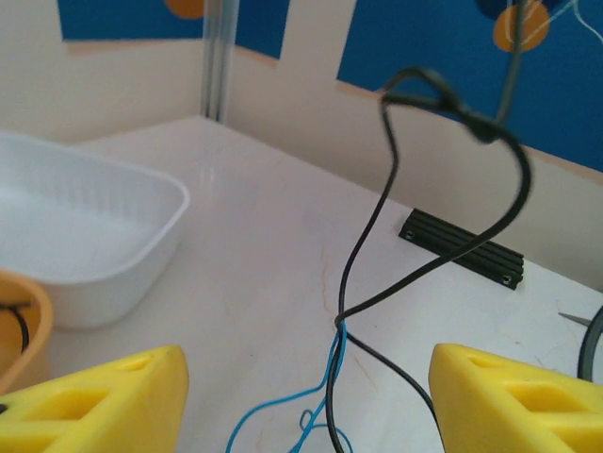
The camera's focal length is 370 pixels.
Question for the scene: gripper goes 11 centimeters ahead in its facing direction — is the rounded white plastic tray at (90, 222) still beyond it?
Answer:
yes
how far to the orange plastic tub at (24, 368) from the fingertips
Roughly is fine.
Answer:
That's about 17 centimeters.
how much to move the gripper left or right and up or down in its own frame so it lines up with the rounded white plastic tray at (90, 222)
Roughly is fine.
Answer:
It's 22 centimeters to the left and 9 centimeters down.
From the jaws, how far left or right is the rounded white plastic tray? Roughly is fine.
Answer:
Estimate: 22 centimeters to the left.
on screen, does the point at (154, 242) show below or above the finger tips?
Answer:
The point at (154, 242) appears above the finger tips in the photo.
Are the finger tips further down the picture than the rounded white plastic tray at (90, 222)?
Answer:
Yes.
